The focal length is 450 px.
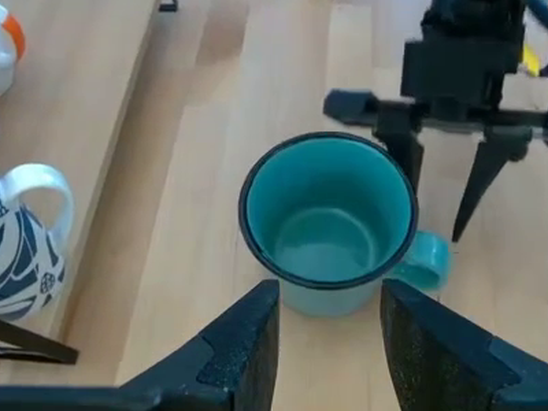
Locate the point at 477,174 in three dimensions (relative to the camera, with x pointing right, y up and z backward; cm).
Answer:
(13.8, 2.1, -29.7)

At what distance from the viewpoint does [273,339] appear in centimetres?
8.9

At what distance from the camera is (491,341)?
71mm

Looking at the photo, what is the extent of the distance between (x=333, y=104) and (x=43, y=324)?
258 mm

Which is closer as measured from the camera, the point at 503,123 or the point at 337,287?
the point at 337,287

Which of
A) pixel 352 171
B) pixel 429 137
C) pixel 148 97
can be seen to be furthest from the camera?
pixel 148 97

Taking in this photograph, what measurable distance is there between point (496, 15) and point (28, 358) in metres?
0.392

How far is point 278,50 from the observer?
0.484 meters

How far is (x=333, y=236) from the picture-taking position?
0.361m

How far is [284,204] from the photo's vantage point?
34.1 centimetres

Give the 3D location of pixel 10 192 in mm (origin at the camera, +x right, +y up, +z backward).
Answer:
(-145, 7, -247)

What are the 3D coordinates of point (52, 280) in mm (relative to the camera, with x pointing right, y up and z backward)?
(-150, -51, -303)

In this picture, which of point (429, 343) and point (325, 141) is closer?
point (429, 343)

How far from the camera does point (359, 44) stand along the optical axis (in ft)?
1.579

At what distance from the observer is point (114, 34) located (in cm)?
44.6

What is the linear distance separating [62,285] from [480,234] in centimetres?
32.9

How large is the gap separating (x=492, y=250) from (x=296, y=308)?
17.0cm

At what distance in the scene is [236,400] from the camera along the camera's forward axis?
59 millimetres

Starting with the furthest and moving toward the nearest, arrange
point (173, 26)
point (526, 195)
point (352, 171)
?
1. point (173, 26)
2. point (526, 195)
3. point (352, 171)

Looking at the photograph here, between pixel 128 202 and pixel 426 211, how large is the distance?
26.4 cm

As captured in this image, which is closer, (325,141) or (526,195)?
(325,141)

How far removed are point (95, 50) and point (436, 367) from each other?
452mm

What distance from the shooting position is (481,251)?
1.174 ft
